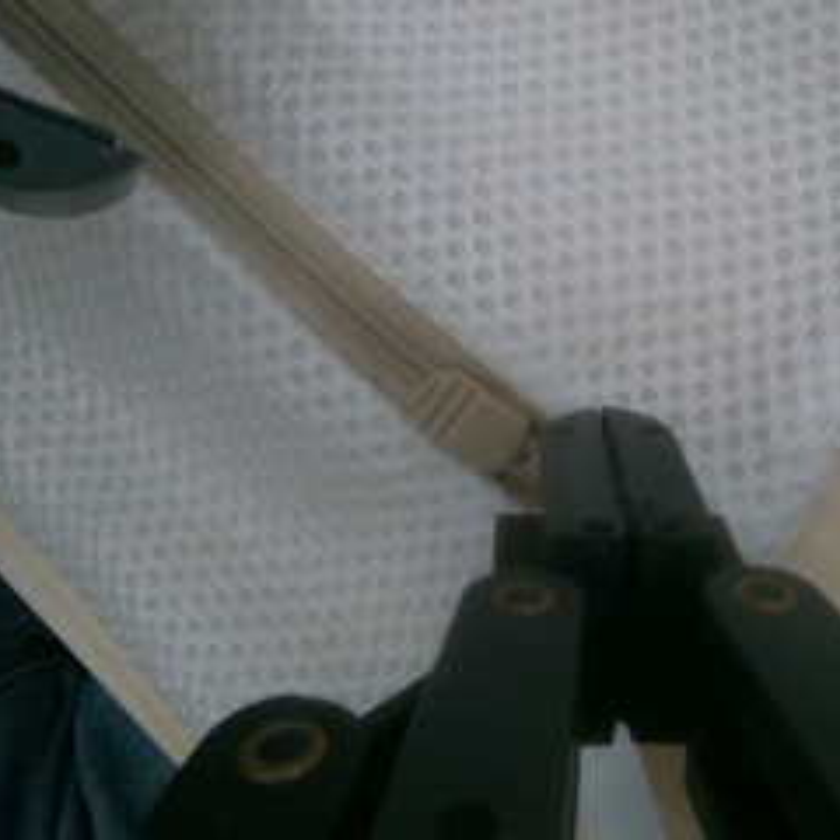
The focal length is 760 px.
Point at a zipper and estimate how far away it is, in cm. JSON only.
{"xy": [484, 425], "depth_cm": 11.1}
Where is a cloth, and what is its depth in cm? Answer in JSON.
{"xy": [677, 194], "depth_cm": 11.4}
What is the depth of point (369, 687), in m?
0.107
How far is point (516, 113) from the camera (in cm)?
11.8
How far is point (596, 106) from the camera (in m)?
0.117
